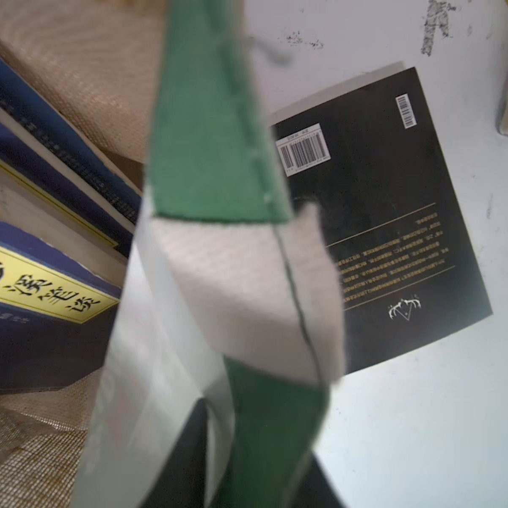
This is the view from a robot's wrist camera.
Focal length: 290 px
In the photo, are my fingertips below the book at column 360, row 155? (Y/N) Y.
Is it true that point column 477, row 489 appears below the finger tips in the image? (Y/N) Y.
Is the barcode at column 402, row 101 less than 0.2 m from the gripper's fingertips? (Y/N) N
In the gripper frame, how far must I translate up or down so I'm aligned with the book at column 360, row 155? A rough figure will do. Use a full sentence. The up/down offset of the book at column 360, row 155 from the tool axis, in the gripper's own frame, is 0.05 m up.
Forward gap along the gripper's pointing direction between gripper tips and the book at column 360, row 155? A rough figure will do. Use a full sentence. The fingertips would come level with the book at column 360, row 155 after a forward move of 0.18 m.
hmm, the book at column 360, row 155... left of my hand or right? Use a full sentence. Relative to the gripper, the book at column 360, row 155 is on the right.
